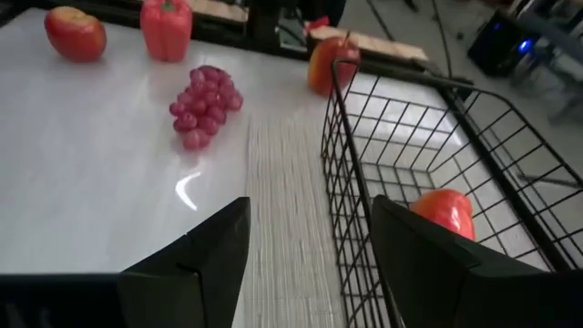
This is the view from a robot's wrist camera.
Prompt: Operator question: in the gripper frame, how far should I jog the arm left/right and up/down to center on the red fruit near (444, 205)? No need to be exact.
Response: 0.14m right and 0.08m down

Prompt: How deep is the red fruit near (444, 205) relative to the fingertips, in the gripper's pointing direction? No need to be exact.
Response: 0.16m

